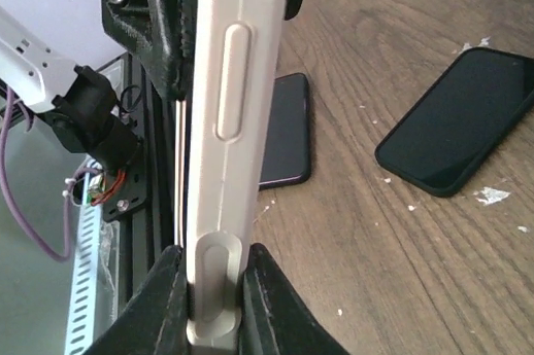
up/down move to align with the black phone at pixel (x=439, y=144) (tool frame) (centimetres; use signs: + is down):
8.9
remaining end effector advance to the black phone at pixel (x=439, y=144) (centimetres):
23.1
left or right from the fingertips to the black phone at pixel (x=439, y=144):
right
